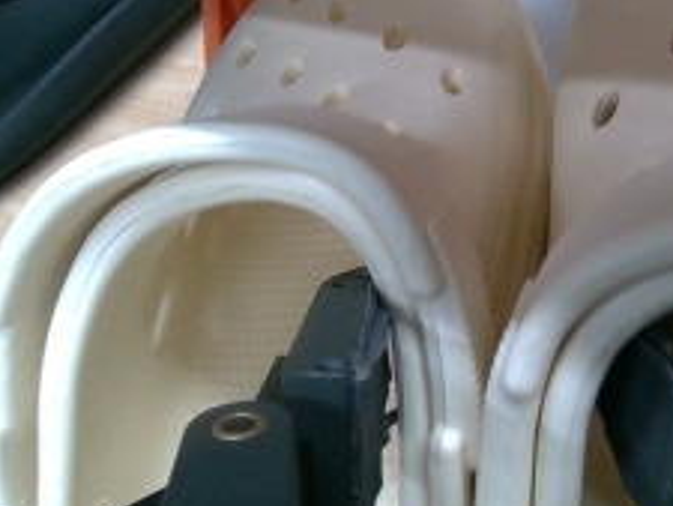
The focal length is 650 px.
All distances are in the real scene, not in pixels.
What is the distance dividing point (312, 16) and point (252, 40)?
16 mm

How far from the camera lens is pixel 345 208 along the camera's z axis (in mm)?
90

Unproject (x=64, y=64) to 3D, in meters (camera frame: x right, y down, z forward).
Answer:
(-0.115, -0.081, 0.304)

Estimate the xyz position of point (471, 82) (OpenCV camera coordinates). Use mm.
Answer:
(28, -35, 134)

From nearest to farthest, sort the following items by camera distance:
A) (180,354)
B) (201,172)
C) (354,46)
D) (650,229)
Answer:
(650,229) < (201,172) < (354,46) < (180,354)

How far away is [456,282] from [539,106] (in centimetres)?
7.7

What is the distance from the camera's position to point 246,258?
17.5 centimetres

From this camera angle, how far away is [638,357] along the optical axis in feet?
0.25

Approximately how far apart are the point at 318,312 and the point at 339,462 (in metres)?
0.02

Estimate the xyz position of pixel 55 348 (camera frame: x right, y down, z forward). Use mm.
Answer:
(-47, 17, 119)

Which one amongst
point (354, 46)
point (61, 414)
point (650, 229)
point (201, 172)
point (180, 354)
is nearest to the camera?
point (650, 229)

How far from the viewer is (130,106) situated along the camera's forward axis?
1.018 ft

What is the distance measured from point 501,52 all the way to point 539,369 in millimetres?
86

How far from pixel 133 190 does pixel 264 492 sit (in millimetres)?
62

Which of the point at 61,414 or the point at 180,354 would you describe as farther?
the point at 180,354

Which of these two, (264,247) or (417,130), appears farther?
(264,247)

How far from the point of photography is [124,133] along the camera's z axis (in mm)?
301

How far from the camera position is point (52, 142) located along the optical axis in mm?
309

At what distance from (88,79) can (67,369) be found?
0.22m

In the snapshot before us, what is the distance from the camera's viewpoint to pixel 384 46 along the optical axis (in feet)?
0.49

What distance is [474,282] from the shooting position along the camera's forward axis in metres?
0.09

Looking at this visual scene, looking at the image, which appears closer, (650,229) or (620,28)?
(650,229)

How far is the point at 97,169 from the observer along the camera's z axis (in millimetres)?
100
